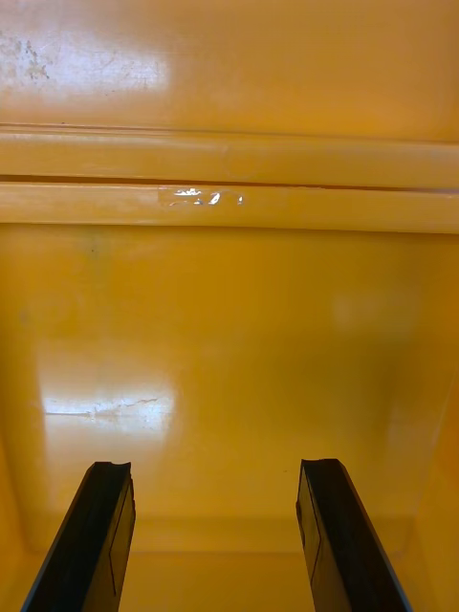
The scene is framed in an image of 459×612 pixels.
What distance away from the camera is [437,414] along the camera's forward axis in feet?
0.818

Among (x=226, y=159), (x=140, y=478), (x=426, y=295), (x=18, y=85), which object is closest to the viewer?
(x=226, y=159)

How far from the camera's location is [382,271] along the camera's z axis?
215 millimetres

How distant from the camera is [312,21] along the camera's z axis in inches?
6.79

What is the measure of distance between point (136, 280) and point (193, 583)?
23.6cm

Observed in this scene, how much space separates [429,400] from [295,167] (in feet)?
0.637

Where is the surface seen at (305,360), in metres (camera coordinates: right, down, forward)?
(0.053, 0.040, 0.235)

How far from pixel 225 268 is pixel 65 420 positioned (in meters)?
0.151

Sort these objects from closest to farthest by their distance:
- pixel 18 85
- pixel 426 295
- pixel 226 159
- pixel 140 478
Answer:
pixel 226 159, pixel 18 85, pixel 426 295, pixel 140 478

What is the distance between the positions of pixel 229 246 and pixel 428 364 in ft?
0.486

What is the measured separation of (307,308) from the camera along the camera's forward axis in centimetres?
22.3

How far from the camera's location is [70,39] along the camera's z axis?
0.175m

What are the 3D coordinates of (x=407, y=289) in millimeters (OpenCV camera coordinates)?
(110, -4, 219)

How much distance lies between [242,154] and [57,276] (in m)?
0.138

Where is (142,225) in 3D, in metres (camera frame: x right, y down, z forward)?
(-0.030, -0.028, 0.146)

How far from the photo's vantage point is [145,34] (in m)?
0.174

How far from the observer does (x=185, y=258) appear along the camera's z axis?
212 millimetres

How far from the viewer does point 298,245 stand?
210mm

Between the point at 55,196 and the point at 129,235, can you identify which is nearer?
the point at 55,196

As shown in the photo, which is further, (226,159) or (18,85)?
(18,85)

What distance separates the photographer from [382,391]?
0.243 meters

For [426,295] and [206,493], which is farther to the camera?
[206,493]

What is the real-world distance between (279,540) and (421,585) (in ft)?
0.337
